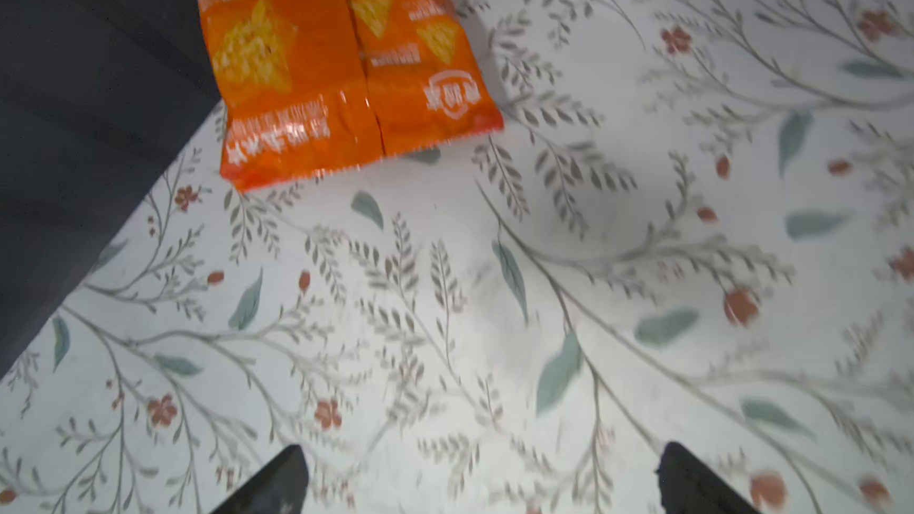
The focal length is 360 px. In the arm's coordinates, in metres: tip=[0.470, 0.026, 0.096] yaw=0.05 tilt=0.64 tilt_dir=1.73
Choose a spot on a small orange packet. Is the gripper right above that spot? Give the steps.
Small orange packet: pixel (347, 64)
Where the gripper would land: (491, 406)
Error right in the image ≈ -0.059 m
Error up in the image ≈ 0.140 m
Image right, in the arm's axes = (cos(yaw), sin(yaw)) = (cos(0.05), sin(0.05)) = (0.999, 0.050)
Image up, in the arm's axes = (-sin(yaw), cos(yaw)) = (-0.050, 0.999)
Move = error right · image right + error up · image up = -0.059 · (0.999, 0.050) + 0.140 · (-0.050, 0.999) = (-0.066, 0.137) m
Goal = tip + move = (0.470, 0.026) + (-0.066, 0.137) = (0.404, 0.163) m
Length of the move = √((-0.066)² + 0.137²) = 0.152 m
Lined up (within 0.02 m)? 0.152 ≥ 0.02, so no
